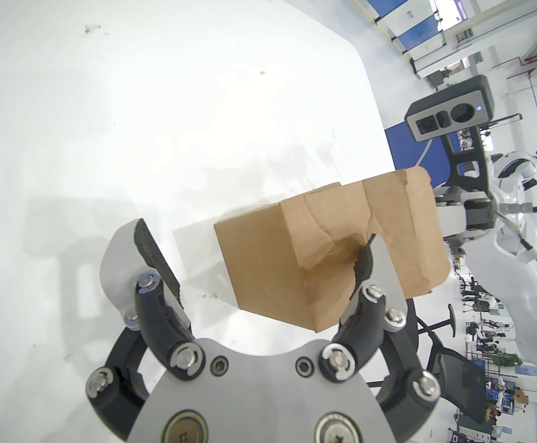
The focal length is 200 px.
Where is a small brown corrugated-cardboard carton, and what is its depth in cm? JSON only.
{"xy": [282, 286], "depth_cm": 13.0}
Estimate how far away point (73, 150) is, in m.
0.119
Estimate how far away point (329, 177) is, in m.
0.312
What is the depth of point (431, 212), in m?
0.129
